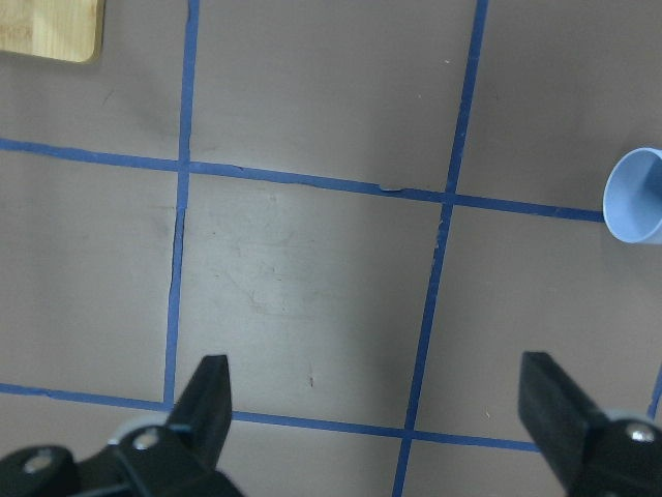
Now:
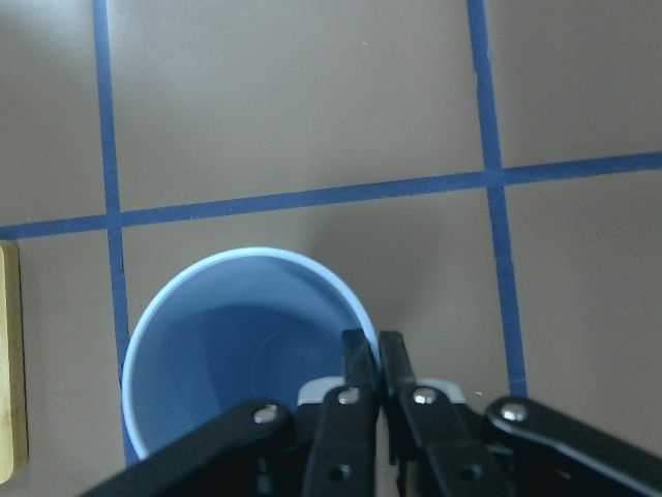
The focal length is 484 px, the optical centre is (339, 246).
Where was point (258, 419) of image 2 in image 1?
on the gripper
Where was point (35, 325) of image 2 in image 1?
out of view
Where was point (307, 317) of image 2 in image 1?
out of view
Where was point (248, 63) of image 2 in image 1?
out of view
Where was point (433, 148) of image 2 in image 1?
out of view
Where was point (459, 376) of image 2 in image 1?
[437, 43]
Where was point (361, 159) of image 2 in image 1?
out of view
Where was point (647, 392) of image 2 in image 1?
[544, 76]
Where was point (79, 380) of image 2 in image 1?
out of view
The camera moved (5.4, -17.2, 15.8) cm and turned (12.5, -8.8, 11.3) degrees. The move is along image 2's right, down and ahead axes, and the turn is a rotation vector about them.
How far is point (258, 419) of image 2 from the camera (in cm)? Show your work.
In image 1: it moves with the camera, so can't triangulate
Depth by eye ≈ 10.6 cm
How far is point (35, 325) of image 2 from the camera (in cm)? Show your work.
In image 1: out of view, so can't triangulate
Depth by eye ≈ 29.8 cm
